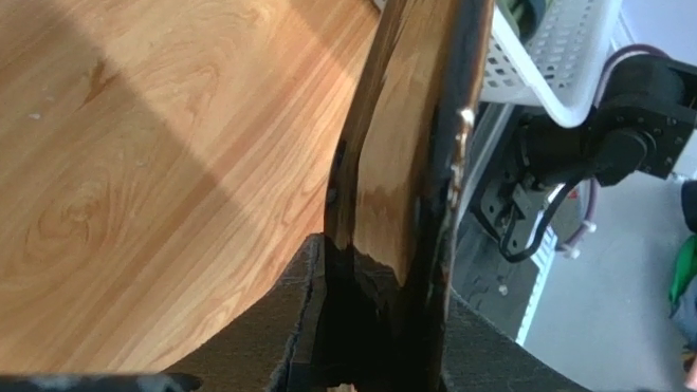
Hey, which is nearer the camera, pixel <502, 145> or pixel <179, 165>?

pixel <179, 165>

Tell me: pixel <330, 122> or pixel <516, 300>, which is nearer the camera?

pixel <330, 122>

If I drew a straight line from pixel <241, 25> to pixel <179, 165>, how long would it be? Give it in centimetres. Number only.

9.6

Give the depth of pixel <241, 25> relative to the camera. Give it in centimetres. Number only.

40.1

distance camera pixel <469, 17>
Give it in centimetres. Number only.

9.0

